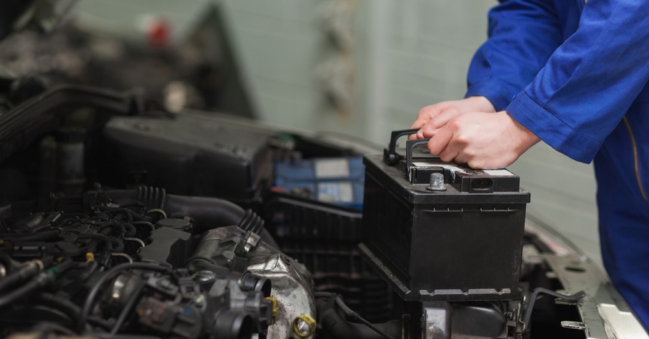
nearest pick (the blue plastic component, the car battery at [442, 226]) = the car battery
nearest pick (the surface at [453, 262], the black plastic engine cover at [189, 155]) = the surface at [453, 262]
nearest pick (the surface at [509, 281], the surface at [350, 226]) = the surface at [509, 281]
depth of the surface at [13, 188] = 1.79 m
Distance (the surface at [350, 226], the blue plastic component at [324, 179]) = 0.23 m
